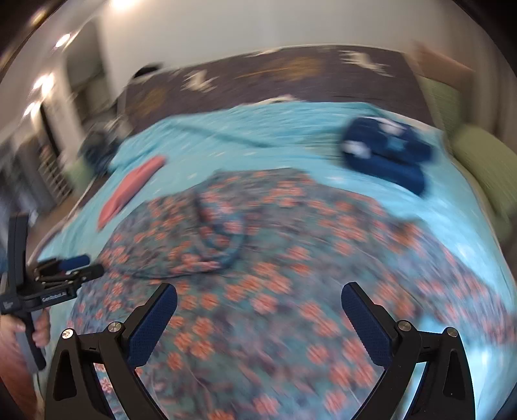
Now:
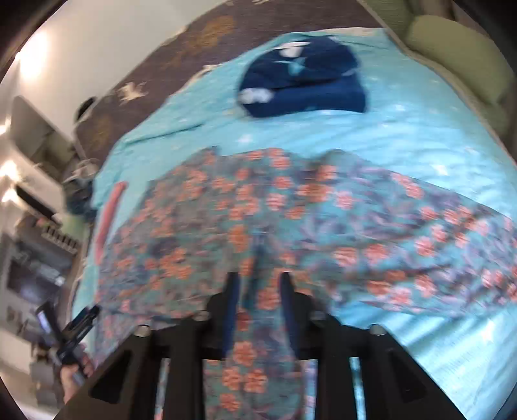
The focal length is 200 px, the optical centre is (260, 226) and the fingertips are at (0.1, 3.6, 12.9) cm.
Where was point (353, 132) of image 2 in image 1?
[417, 209]
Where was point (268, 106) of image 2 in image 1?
[361, 162]
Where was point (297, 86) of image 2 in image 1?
[385, 157]
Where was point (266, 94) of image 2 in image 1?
[367, 153]
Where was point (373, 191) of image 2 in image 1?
[433, 253]
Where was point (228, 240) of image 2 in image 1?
[337, 251]
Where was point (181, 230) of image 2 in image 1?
[272, 227]
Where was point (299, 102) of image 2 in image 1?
[384, 170]
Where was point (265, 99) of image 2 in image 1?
[366, 156]
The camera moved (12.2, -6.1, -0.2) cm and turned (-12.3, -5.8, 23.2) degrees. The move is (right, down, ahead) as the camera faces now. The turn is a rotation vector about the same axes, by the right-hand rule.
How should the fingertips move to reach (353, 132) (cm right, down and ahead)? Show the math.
In image 1: (417, 209)
Lens distortion: too large to triangulate
Depth by eye ≈ 19.1 cm
Right of the camera ≈ 10.5 cm
Down from the camera ≈ -10.7 cm
From the fingertips = (right, down, depth) − fingertips = (10.5, -10.7, 19.1) − (0.1, 3.6, 12.9) = (10.4, -14.3, 6.2) cm
Between the fingers? no
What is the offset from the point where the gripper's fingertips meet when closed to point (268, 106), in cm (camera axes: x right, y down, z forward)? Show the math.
In image 1: (361, 162)
Lens distortion: too large to triangulate
Depth by eye ≈ 25.4 cm
Right of the camera ≈ 1.2 cm
Down from the camera ≈ -17.5 cm
From the fingertips = (right, down, depth) − fingertips = (1.2, -17.5, 25.4) − (0.1, 3.6, 12.9) = (1.1, -21.1, 12.5) cm
Between the fingers? no
